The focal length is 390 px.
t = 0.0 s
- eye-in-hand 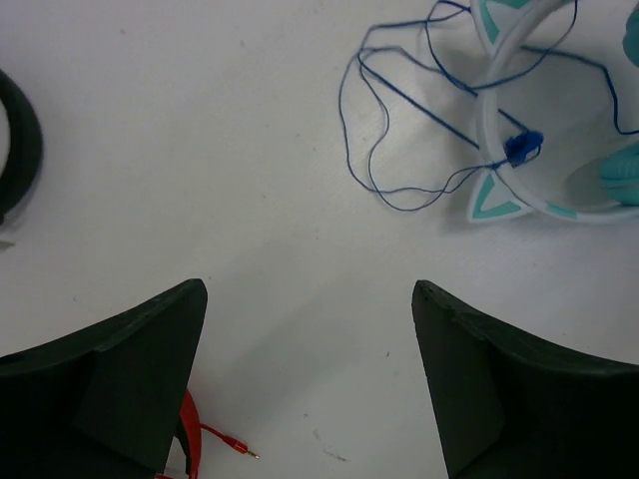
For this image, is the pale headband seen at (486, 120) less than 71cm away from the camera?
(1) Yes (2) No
(1) Yes
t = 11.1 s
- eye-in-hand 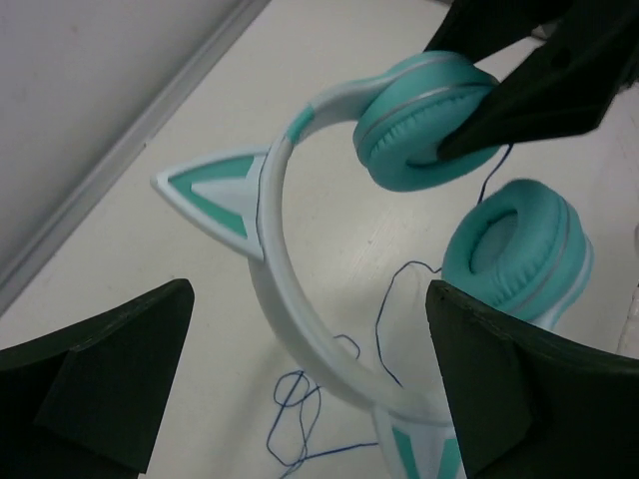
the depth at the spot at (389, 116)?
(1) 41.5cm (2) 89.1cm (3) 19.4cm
(3) 19.4cm
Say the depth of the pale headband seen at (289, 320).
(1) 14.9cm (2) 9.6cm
(1) 14.9cm
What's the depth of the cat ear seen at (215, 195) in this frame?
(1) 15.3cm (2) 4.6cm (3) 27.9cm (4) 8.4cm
(1) 15.3cm
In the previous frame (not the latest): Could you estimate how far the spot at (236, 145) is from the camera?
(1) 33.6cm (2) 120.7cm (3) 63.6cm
(1) 33.6cm
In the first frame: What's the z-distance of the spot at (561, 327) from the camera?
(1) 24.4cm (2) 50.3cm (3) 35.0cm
(3) 35.0cm
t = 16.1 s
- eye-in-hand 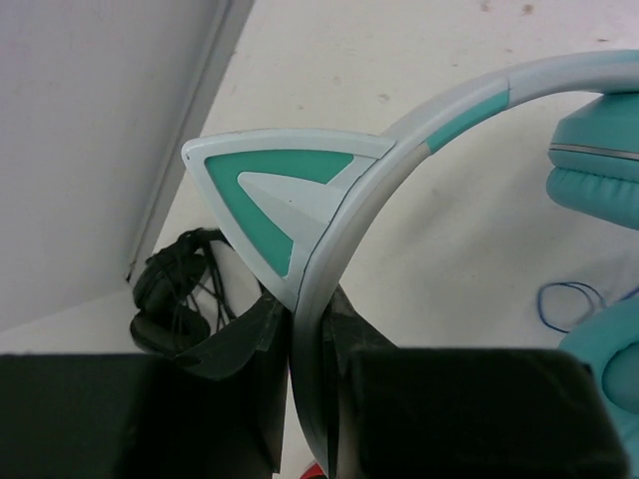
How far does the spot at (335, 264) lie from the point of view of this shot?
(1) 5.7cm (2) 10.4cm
(2) 10.4cm
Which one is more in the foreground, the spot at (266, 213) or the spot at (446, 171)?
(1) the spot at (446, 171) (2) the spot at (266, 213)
(2) the spot at (266, 213)
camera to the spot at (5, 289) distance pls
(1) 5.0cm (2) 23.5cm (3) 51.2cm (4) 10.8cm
(3) 51.2cm
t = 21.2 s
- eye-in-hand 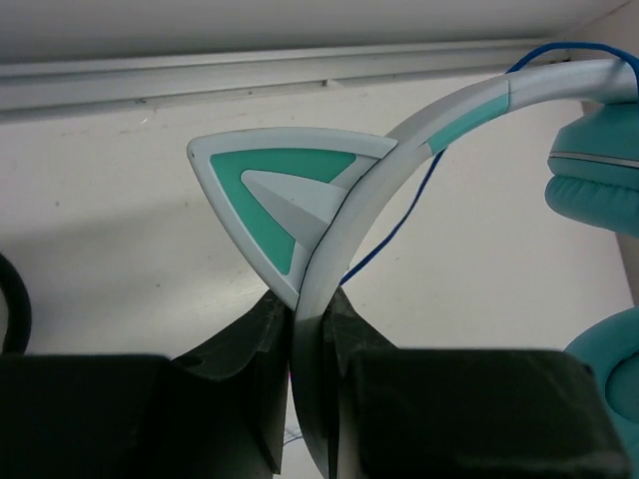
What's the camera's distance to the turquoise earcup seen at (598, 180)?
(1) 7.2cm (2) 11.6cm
(2) 11.6cm
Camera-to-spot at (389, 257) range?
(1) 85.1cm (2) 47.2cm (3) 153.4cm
(2) 47.2cm
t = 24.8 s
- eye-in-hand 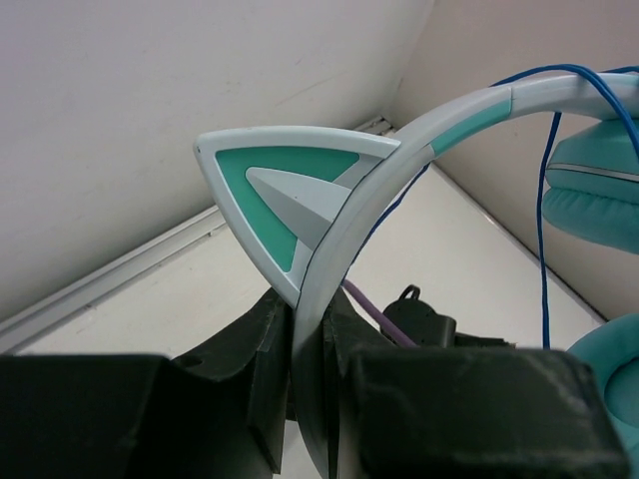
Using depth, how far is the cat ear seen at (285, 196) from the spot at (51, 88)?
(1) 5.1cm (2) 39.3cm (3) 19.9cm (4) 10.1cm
(2) 39.3cm
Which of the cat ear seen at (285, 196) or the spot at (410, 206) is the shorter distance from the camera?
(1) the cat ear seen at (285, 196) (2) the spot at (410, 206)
(1) the cat ear seen at (285, 196)
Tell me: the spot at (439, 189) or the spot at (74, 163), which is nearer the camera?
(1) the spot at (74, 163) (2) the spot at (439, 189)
(1) the spot at (74, 163)
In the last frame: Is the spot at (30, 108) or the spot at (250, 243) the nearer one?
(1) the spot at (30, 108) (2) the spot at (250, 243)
(2) the spot at (250, 243)
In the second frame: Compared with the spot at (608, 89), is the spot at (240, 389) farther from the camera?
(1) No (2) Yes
(2) Yes
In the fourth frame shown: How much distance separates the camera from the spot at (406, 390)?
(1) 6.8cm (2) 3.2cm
(2) 3.2cm
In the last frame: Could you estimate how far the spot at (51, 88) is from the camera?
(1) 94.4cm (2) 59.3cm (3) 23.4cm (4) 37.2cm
(4) 37.2cm
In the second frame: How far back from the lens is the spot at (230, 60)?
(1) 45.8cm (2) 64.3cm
(2) 64.3cm
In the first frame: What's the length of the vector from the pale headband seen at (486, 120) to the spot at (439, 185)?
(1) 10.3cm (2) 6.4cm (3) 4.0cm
(2) 6.4cm
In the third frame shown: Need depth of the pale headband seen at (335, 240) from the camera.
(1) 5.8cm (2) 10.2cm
(2) 10.2cm
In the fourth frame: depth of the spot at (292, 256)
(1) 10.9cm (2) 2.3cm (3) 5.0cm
(1) 10.9cm
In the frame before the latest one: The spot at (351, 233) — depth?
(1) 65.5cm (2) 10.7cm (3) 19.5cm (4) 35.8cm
(2) 10.7cm
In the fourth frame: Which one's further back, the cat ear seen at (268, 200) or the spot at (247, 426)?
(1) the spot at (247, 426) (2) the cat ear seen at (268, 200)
(2) the cat ear seen at (268, 200)
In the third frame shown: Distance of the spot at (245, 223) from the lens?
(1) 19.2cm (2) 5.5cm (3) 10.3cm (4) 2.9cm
(3) 10.3cm
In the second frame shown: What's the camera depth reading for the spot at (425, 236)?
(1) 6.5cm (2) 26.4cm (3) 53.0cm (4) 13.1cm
(3) 53.0cm
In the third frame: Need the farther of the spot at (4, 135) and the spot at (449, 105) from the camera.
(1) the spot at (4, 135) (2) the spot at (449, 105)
(1) the spot at (4, 135)
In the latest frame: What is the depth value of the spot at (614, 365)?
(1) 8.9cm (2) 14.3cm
(2) 14.3cm
